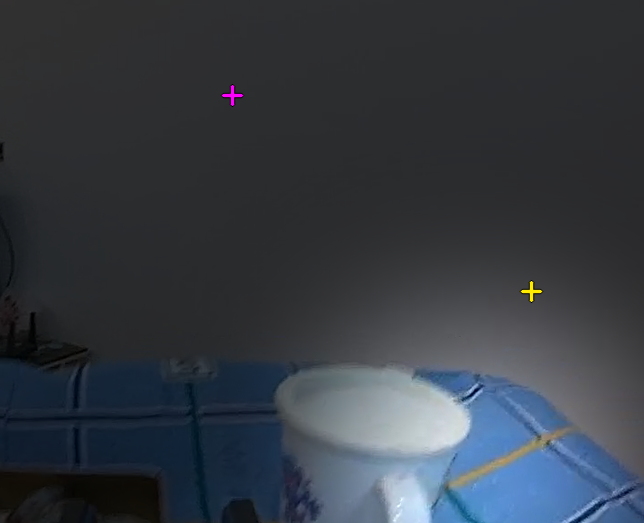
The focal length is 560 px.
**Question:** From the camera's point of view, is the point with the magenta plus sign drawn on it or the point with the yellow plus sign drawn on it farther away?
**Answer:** the point with the magenta plus sign drawn on it

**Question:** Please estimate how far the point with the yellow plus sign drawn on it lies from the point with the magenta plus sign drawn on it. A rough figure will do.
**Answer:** about 32 inches

